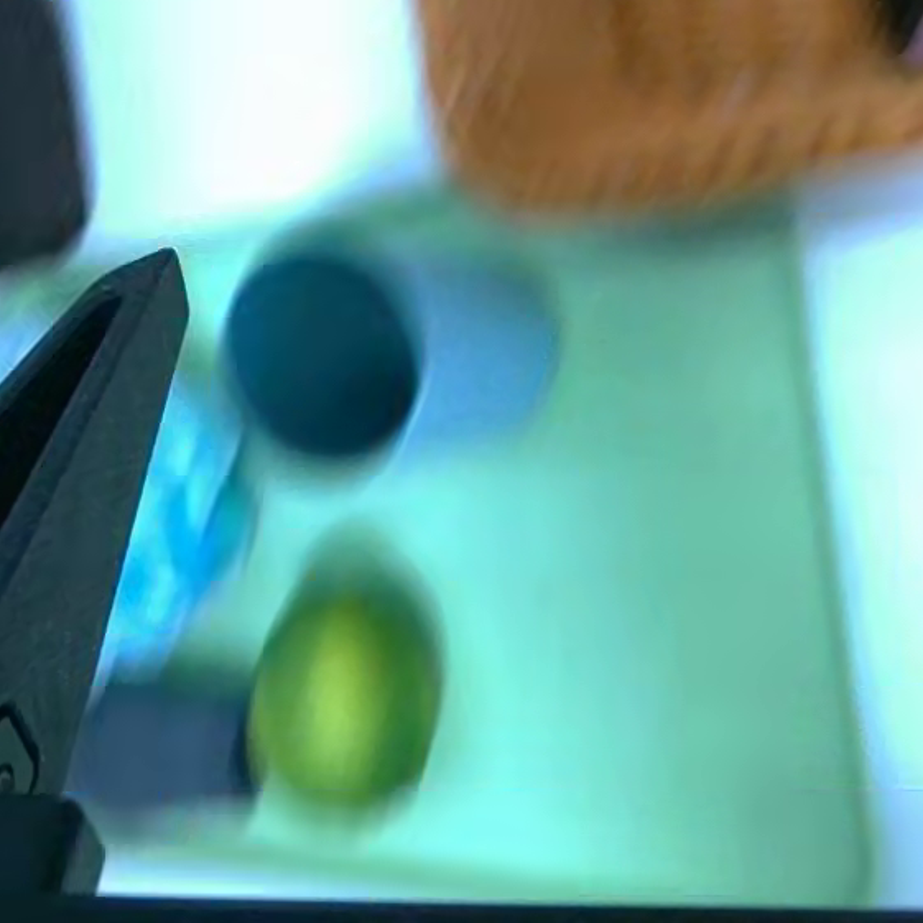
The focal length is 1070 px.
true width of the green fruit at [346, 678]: 6.6 cm.
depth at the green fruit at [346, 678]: 36.0 cm.
